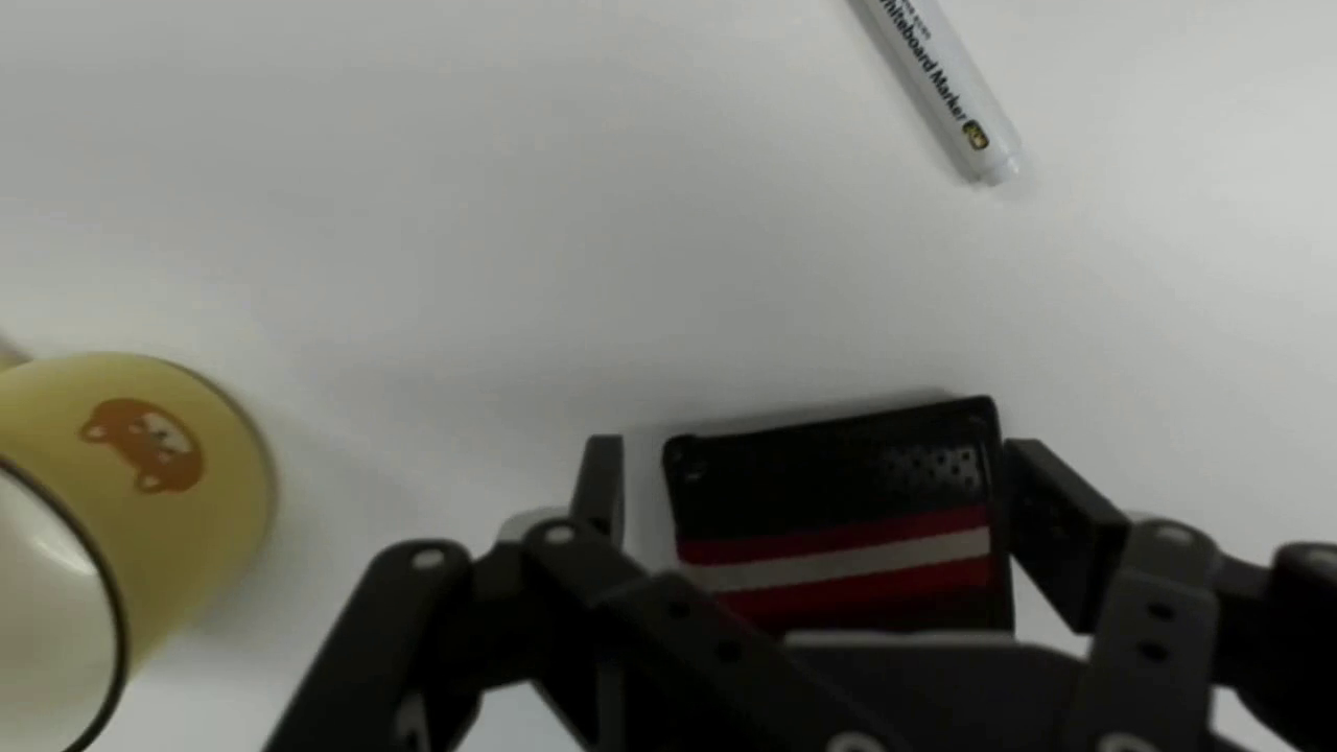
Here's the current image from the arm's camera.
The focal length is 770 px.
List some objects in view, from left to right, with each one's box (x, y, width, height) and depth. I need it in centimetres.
black red striped wallet: [663, 397, 350, 237], 23.6 cm
white whiteboard marker: [864, 0, 159, 185], 21.6 cm

